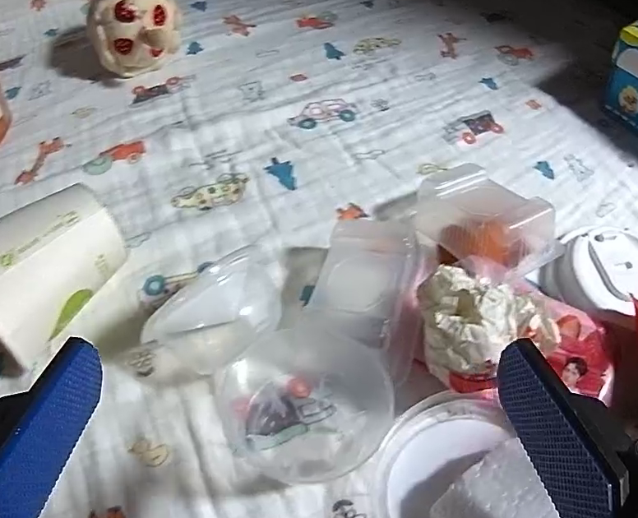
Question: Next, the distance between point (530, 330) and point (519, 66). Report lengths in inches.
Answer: Somewhere around 12.7 inches.

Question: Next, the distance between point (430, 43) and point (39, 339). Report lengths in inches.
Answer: Somewhere around 16.2 inches.

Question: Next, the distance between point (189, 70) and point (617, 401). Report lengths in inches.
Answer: Somewhere around 15.6 inches.

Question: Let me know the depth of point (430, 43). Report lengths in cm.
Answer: Estimated at 44.3 centimetres.

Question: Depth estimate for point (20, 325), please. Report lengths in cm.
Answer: The depth is 20.3 centimetres.

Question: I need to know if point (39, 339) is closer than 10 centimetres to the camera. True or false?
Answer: False.

